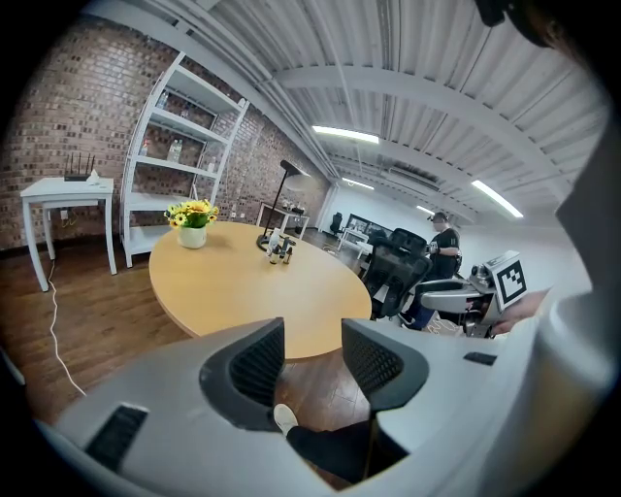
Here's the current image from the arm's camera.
From the camera, how far is the point at (222, 175)?
[A] 2.7 ft
[B] 6.9 ft
[C] 1.6 ft
[D] 4.3 ft
-> B
I need to know: is the point at (245, 245) nearer the camera than the point at (199, 156) is?
[A] No
[B] Yes
-> B
What is the depth value of the point at (324, 263)?
[A] 1.5 ft
[B] 2.9 ft
-> B
What distance separates the point at (367, 278) from the camera?
[A] 4.5 ft
[B] 8.5 ft
-> A
Estimate the camera's range to the point at (376, 187).
[A] 16.3 ft
[B] 23.5 ft
-> A
The point at (204, 332) closer than 2 ft to the lens?
[A] Yes
[B] No
-> A
